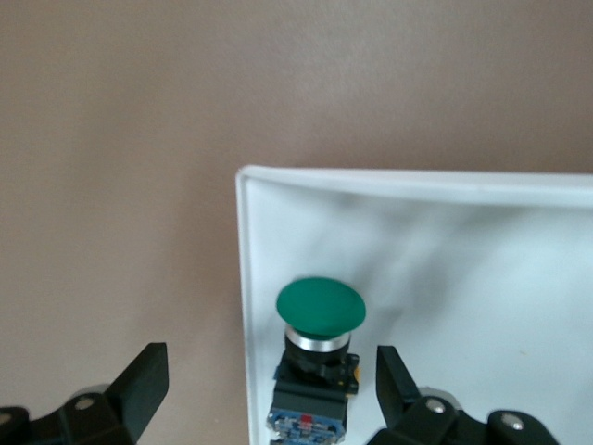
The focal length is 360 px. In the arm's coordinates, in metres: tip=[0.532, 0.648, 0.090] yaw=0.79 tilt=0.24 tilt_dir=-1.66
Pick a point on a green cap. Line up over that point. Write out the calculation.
Green cap: at (320, 306)
Going straight down, the gripper lands at: (280, 339)
Error right in the picture ≈ 0.020 m
Error up in the picture ≈ 0.021 m
Picture right, in the arm's axes = (cos(yaw), sin(yaw)) = (cos(0.79), sin(0.79)) = (0.704, 0.710)
Picture up, in the arm's axes = (-sin(yaw), cos(yaw)) = (-0.710, 0.704)
Move = error right × picture right + error up × picture up = 0.020 × (0.704, 0.710) + 0.021 × (-0.710, 0.704) = (-0.001, 0.029) m
Target = tip + move = (0.532, 0.648) + (-0.001, 0.029) = (0.531, 0.677) m
Length of the move = √((-0.001)² + 0.029²) = 0.029 m
Lined up to begin with (within 0.02 m)? 0.029 ≥ 0.02, so no
